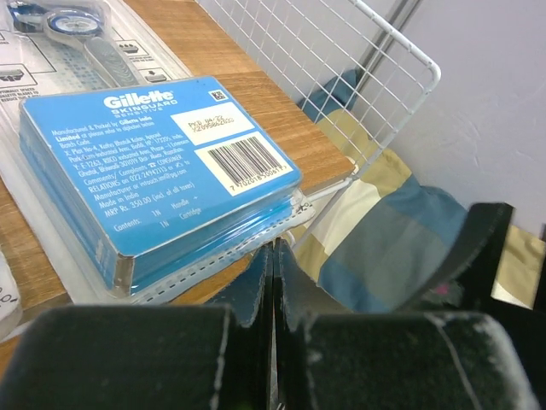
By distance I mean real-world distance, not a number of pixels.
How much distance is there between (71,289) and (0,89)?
0.095 metres

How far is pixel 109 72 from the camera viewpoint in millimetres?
159

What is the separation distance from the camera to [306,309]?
0.244ft

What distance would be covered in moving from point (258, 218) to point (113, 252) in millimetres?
58

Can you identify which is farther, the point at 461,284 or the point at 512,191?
the point at 512,191

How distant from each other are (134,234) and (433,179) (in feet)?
2.111

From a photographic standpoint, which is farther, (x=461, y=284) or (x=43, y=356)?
(x=461, y=284)

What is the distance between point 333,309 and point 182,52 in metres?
0.187

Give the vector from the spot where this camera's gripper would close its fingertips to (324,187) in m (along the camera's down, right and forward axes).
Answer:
(-0.029, 0.027, 0.035)

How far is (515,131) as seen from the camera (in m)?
0.521

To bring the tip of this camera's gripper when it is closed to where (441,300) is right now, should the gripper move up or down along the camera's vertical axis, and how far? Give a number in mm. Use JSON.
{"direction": "down", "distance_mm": 26}

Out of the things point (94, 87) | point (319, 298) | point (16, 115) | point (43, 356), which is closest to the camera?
point (43, 356)

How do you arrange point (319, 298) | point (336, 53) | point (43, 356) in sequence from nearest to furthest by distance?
point (43, 356) < point (319, 298) < point (336, 53)

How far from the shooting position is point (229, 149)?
0.133 meters

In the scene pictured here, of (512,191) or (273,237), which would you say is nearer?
(273,237)

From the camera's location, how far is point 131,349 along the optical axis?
31 mm

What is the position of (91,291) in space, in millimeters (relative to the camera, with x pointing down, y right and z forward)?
(27, -58, 104)

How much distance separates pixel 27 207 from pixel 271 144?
0.093 metres

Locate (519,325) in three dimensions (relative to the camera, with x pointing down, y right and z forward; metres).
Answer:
(0.056, 0.114, 0.156)

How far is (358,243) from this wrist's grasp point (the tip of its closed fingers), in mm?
396

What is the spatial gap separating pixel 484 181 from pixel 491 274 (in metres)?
0.486

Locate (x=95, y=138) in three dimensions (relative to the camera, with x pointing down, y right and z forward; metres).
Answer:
(-0.023, -0.061, 0.111)

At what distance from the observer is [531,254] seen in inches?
20.39

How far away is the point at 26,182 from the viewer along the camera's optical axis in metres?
0.117

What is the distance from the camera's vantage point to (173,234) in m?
0.102

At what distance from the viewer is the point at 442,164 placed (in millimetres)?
620

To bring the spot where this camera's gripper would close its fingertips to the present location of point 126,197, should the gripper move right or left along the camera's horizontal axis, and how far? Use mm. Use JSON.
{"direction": "left", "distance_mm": 45}
